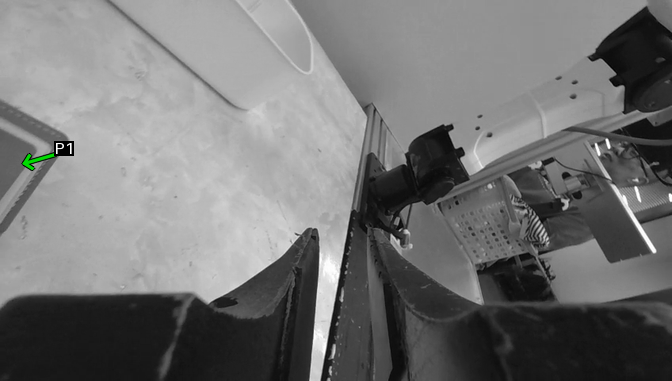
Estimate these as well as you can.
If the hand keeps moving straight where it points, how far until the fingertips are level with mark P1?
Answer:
Around 29 mm to go.
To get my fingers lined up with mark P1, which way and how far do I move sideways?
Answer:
Estimate: 147 mm left.
